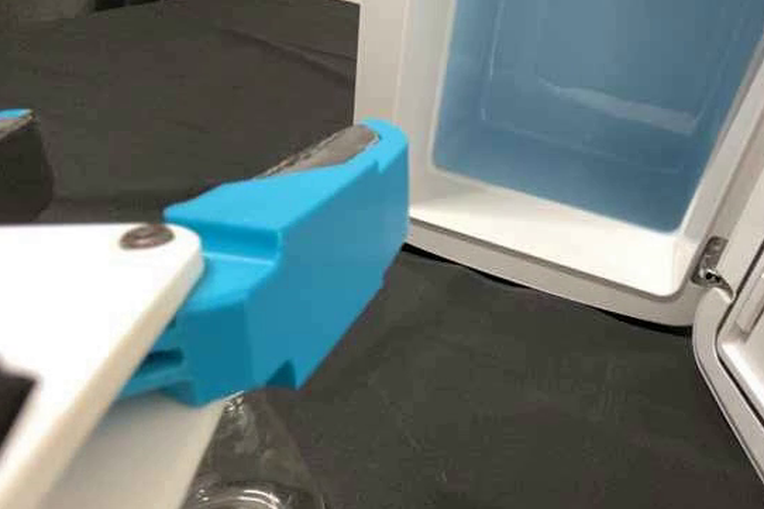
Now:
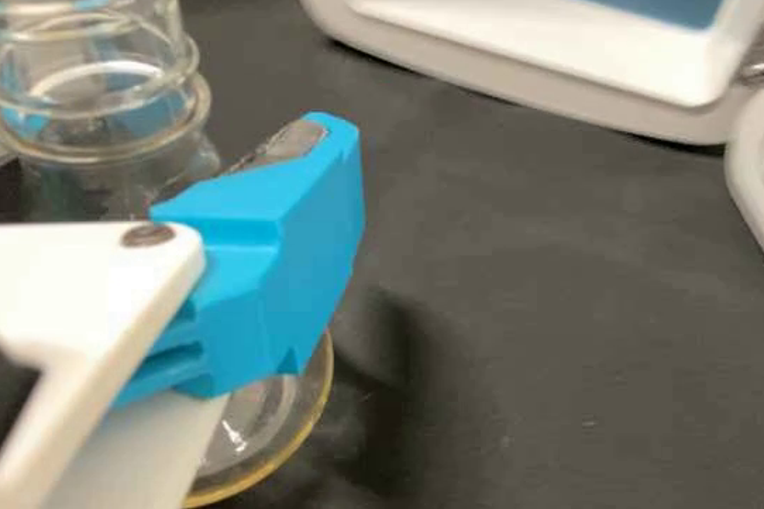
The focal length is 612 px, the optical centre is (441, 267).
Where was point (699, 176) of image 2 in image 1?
[671, 353]
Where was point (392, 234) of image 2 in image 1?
[417, 394]
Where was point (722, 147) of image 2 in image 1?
[689, 329]
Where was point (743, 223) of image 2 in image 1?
[706, 394]
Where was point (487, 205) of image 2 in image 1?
[493, 371]
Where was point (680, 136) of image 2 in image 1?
[653, 318]
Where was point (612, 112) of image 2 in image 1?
[597, 297]
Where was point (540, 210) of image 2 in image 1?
[537, 377]
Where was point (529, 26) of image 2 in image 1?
[531, 226]
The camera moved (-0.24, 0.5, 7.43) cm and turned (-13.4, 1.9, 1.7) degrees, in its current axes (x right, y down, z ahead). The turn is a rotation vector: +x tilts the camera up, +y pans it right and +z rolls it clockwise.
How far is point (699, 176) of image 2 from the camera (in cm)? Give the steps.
Match in image 1: (671, 353)
Lens distortion: small
With the camera's turn undone = (671, 353) rotated by (13.4, -1.9, -1.7) degrees = (647, 203)
Parallax in x = 647 − 699 = -52 px
Pixels from centre = 647 − 441 = 206 px
Depth = (focal length × move right − pixels from centre × move ahead) / parallax = (612 × (-0.24) − 206 × 7.43) / (-52) = (-146.88 − 1530.58) / (-52) = -1677.46 / (-52) = 32.3 cm
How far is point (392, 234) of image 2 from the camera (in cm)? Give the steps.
Match in image 1: (417, 394)
Lens distortion: small
With the camera's turn undone = (417, 394) rotated by (13.4, -1.9, -1.7) degrees = (399, 250)
Parallax in y = 250 − 234 = 16 px
Pixels from centre = 250 − 267 = -17 px
Depth = (focal length × move down − pixels from centre × move ahead) / parallax = (612 × 0.5 − (-17) × 7.43) / 16 = (306 − (-126.31)) / 16 = 432.31 / 16 = 27.0 cm
